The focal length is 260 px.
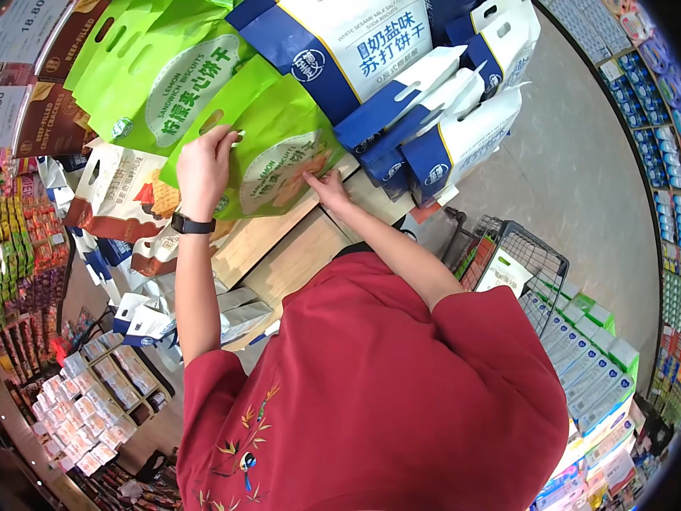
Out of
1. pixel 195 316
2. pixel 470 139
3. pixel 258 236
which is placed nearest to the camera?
pixel 195 316

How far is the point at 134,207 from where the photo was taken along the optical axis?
0.46 meters

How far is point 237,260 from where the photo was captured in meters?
0.78

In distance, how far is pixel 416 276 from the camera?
461 millimetres

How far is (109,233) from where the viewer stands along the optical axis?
17.89 inches

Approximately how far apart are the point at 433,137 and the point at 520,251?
37.39 inches

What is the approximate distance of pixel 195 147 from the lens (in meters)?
0.29

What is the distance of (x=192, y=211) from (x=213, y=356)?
0.21m

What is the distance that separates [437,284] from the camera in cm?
42.1

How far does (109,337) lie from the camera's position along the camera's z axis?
6.904 feet

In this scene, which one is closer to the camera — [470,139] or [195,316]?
[195,316]

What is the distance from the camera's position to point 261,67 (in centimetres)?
32.1

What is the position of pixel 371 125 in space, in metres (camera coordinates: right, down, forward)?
(0.050, -0.202, 0.375)

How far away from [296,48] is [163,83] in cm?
20.4

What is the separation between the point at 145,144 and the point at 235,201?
8.21 inches

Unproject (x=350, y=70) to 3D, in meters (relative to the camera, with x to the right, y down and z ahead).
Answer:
(0.022, -0.300, 0.352)

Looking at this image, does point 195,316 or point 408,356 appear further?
point 195,316

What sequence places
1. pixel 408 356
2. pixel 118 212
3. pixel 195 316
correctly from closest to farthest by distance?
1. pixel 408 356
2. pixel 195 316
3. pixel 118 212

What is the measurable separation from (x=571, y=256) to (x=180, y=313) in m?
2.16

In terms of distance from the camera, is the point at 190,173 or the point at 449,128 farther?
the point at 449,128

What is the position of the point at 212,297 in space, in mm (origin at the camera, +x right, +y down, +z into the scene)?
(-197, 67, 370)

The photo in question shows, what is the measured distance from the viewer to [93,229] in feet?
1.35

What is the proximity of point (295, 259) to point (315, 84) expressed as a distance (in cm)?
62.3
